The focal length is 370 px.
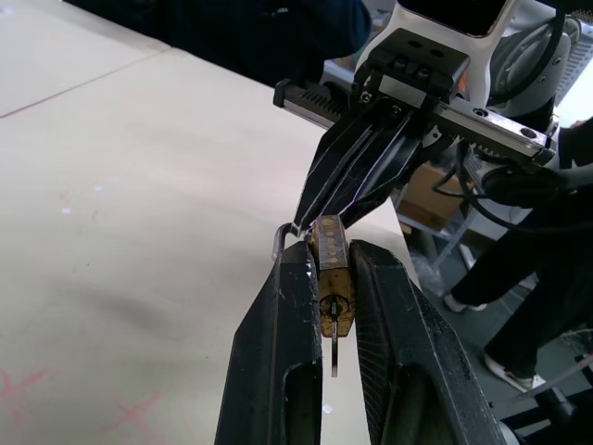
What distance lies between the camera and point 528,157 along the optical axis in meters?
0.14

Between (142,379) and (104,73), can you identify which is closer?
(142,379)

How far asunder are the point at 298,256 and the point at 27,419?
0.14 metres

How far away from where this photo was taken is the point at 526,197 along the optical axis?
29.6 centimetres

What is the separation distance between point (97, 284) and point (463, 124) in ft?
0.65

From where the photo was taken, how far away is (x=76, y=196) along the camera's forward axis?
250 mm

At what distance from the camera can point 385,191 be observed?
0.13 metres

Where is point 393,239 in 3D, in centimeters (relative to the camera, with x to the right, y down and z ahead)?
(10.0, 1.5, 38.0)

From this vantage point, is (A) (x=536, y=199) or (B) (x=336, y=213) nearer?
(B) (x=336, y=213)

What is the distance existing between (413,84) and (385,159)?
0.03 meters

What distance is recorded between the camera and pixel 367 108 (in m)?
0.15

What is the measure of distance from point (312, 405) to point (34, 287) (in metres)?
0.18

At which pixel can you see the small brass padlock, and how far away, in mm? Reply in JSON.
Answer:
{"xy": [331, 269], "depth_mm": 88}

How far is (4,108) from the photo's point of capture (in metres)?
0.30

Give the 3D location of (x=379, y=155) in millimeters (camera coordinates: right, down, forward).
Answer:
(29, -25, 130)

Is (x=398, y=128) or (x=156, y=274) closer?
(x=398, y=128)

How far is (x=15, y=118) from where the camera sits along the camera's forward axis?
0.29 meters

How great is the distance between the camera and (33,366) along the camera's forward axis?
15.5 cm
